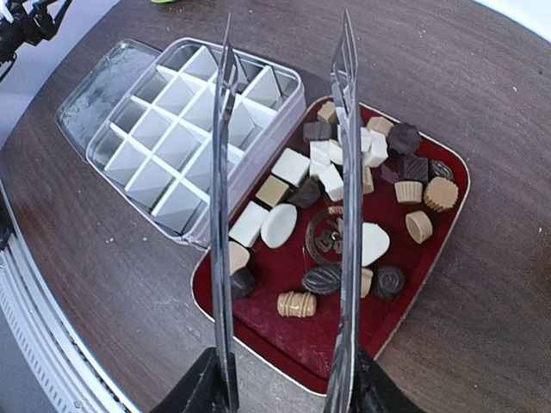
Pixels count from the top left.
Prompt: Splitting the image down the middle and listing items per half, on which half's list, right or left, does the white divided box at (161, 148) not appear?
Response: Right.

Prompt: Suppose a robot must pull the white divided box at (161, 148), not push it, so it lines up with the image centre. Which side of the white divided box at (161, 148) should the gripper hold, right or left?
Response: Right.

